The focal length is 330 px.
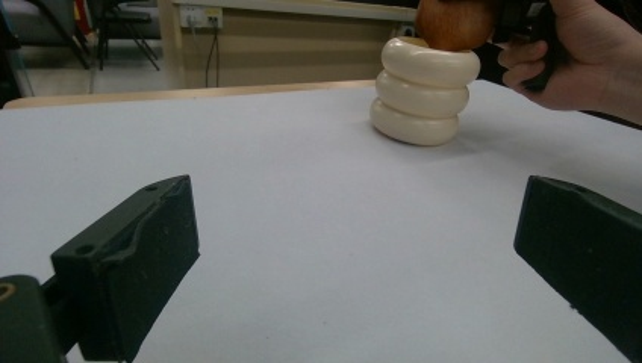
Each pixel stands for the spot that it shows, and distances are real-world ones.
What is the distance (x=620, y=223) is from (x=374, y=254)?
0.15 metres

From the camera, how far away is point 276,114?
391mm

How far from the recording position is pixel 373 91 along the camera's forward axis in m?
0.52

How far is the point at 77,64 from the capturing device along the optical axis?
111.79 inches

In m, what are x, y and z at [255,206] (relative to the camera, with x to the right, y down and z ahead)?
(-0.046, 0.018, 0.235)

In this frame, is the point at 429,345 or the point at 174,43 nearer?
the point at 429,345

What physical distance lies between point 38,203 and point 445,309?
26.0cm

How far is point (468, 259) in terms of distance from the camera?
21.1cm

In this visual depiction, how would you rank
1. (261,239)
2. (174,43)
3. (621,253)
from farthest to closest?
1. (174,43)
2. (261,239)
3. (621,253)

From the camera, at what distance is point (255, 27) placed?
4.916 ft

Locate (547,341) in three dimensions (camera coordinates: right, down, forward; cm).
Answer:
(11.5, 8.1, 16.5)

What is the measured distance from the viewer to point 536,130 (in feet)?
1.46

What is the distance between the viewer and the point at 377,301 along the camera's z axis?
6.92 inches

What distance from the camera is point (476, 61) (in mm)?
320

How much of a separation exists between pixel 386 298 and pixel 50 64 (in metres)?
3.63

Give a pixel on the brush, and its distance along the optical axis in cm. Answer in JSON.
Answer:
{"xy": [455, 23], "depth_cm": 31.6}

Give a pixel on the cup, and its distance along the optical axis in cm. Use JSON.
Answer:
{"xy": [423, 97], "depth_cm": 32.9}

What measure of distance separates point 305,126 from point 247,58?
1.32 meters

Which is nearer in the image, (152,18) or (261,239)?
(261,239)
